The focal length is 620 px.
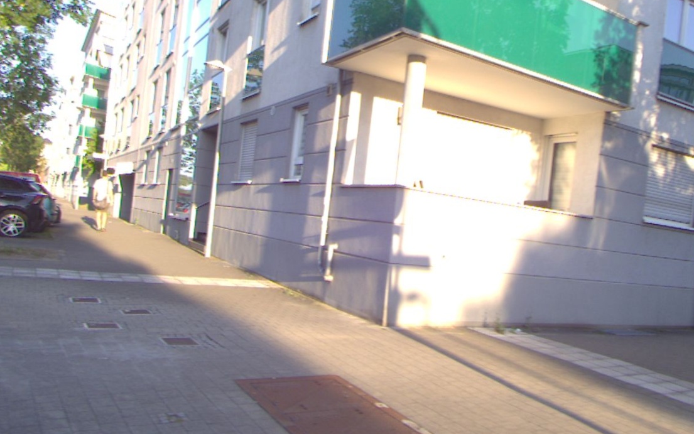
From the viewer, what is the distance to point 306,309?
9.02 m

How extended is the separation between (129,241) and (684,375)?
15.2 m

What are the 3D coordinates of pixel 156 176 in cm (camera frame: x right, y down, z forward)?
(-725, -146, 2419)

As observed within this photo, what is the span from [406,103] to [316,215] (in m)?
2.27

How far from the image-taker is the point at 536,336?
28.8 feet

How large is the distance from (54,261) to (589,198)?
9.58 meters

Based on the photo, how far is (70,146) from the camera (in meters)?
78.5

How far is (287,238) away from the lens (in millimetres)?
11281

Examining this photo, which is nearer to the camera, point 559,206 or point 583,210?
point 583,210

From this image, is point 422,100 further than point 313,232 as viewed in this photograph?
No

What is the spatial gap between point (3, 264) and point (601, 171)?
9.83 meters

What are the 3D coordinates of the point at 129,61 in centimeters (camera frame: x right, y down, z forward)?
(-1227, -848, 3600)

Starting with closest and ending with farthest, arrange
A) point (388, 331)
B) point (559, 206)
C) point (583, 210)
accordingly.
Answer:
point (388, 331), point (583, 210), point (559, 206)

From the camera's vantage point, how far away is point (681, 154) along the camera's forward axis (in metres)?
11.2

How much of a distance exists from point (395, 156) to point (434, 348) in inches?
146

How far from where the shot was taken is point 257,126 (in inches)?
545

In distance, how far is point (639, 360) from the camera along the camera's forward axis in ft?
25.4

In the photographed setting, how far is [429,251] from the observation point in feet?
27.2

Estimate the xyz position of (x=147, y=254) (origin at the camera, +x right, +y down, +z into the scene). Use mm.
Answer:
(-4739, 861, 15024)

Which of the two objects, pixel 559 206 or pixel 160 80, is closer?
pixel 559 206

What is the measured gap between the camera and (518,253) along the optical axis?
29.9 ft

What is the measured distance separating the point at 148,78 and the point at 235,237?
16543mm

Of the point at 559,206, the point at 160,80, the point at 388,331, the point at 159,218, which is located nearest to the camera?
the point at 388,331
